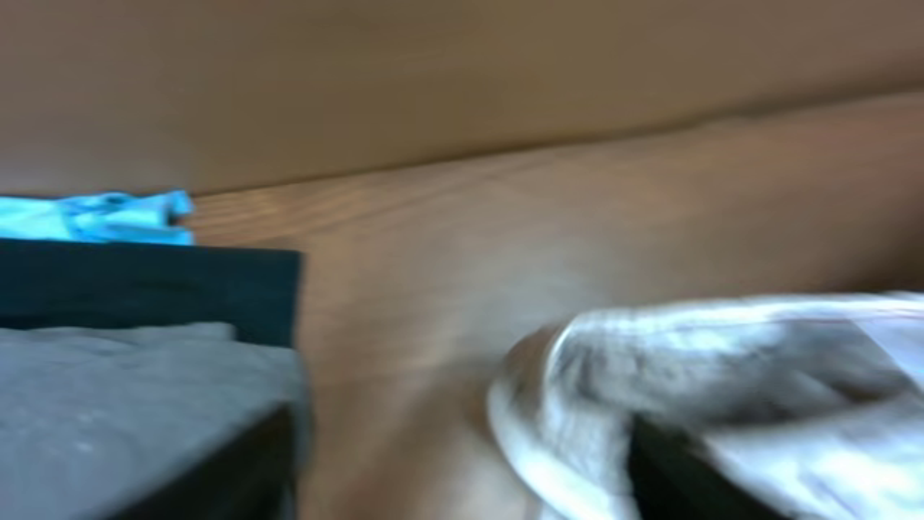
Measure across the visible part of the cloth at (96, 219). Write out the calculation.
Actual size ≈ 3.5 cm
Endpoints: (96, 195), (96, 241)
Apparent size = 241 - 195 = 46 px
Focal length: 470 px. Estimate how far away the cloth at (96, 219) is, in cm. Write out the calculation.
Distance from the camera = focal length * actual size / apparent size = 470 * 3.5 / 46 = 35.8 cm
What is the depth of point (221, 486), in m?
0.062
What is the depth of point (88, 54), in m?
0.224
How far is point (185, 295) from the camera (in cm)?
34.2
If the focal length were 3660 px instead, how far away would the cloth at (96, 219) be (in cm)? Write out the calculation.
Distance from the camera = focal length * actual size / apparent size = 3660 * 3.5 / 46 = 278.5 cm
